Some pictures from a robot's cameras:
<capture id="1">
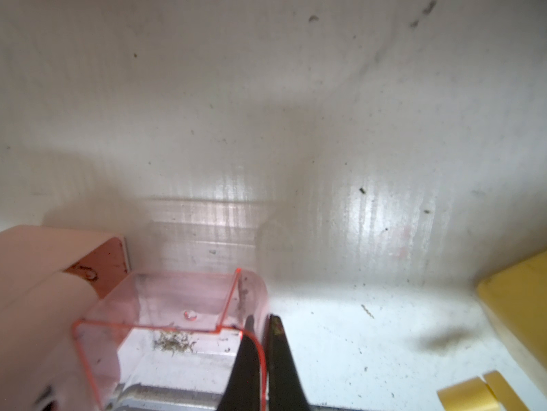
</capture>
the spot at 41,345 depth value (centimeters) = 6.2
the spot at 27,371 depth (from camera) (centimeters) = 5.9
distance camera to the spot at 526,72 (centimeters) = 7.8
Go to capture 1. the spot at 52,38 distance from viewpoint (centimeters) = 8.0
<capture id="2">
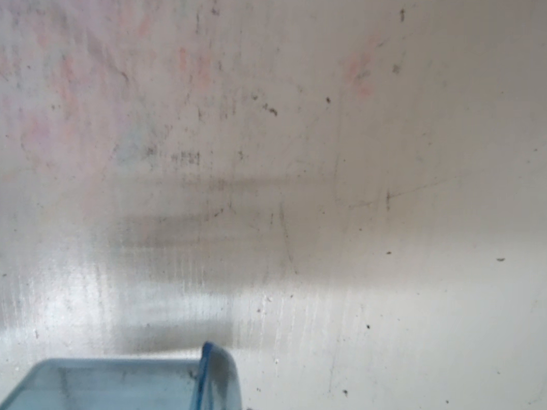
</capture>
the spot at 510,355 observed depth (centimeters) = 16.3
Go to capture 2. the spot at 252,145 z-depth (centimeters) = 11.9
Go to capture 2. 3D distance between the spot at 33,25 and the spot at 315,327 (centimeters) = 13.4
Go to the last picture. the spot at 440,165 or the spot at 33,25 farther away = spot at 440,165
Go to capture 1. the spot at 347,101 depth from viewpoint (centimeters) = 8.3
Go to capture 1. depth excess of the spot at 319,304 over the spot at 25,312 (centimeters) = 5.4
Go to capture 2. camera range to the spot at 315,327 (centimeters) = 13.8
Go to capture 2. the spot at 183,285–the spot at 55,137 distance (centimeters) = 6.2
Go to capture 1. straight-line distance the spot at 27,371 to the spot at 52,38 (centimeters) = 10.2
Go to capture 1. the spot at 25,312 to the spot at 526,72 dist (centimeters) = 16.7
